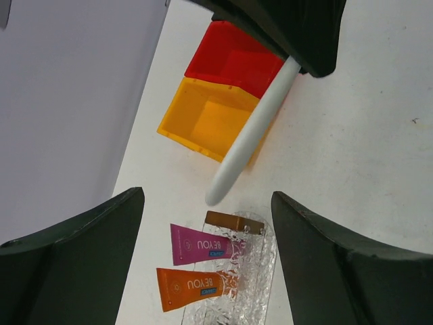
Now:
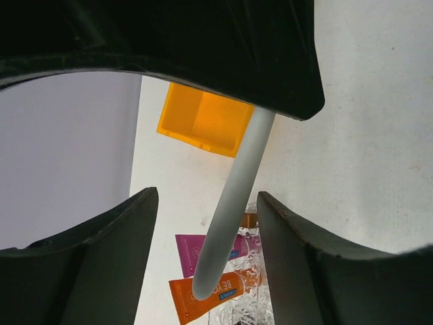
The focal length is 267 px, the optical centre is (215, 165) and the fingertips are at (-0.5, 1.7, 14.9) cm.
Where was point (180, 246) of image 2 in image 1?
[173, 235]
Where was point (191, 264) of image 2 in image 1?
[181, 253]
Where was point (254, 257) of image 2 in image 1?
[237, 259]
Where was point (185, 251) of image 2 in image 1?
[177, 241]
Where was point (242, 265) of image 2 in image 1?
[224, 266]
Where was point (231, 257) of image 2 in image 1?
[215, 256]
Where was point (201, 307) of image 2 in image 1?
[184, 298]
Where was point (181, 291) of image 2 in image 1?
[167, 279]
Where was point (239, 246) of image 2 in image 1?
[225, 247]
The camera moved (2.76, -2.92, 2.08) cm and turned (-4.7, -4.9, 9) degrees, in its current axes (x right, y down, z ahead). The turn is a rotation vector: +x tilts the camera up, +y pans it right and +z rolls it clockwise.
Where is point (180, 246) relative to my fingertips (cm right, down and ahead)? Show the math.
In image 1: (173, 235)
Lens distortion: small
With the camera's turn undone = (173, 235) rotated by (4.7, 4.9, -9) degrees = (206, 215)
Parallax in y = 215 - 246 = -31 px
Pixels from centre = 215 - 165 = 50 px
Depth = (focal length * move down - pixels from centre * move ahead) / parallax = (267 * (-2.92) - 50 * 2.08) / (-31) = (-779.64 - 104) / (-31) = -883.64 / (-31) = 28.5 cm
Right of the camera = (x - centre x) * depth / focal length = (180 - 215) * 28.5 / 267 = -3.7 cm
Down from the camera = (y - centre y) * depth / focal length = (246 - 165) * 28.5 / 267 = 8.6 cm
From the fingertips = (right, down, depth) - fingertips = (-3.7, 8.6, 28.5) - (-0.5, 1.7, 14.9) = (-3.2, 6.9, 13.6) cm
Between the fingers? no
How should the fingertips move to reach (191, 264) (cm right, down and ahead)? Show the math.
In image 1: (181, 253)
Lens distortion: small
With the camera's turn undone = (181, 253) rotated by (4.7, 4.9, -9) degrees = (217, 231)
Parallax in y = 231 - 264 = -33 px
Pixels from centre = 231 - 165 = 66 px
Depth = (focal length * move down - pixels from centre * move ahead) / parallax = (267 * (-2.92) - 66 * 2.08) / (-33) = (-779.64 - 137.28) / (-33) = -916.92 / (-33) = 27.8 cm
Right of the camera = (x - centre x) * depth / focal length = (191 - 215) * 27.8 / 267 = -2.5 cm
Down from the camera = (y - centre y) * depth / focal length = (264 - 165) * 27.8 / 267 = 10.3 cm
From the fingertips = (right, down, depth) - fingertips = (-2.5, 10.3, 27.8) - (-0.5, 1.7, 14.9) = (-2.0, 8.6, 12.9) cm
Between the fingers? no
